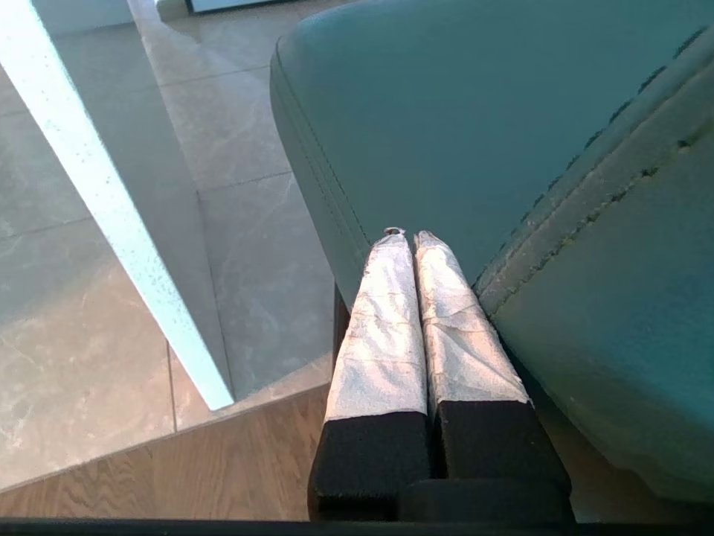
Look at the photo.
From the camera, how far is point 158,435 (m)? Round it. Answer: 0.78 m
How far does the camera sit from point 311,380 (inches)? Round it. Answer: 33 in
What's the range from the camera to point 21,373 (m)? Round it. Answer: 0.87 m
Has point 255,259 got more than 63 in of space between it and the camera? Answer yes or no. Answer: no
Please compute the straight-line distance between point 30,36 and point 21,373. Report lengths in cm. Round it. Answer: 72 cm
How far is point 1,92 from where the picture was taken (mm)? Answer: 1602 mm
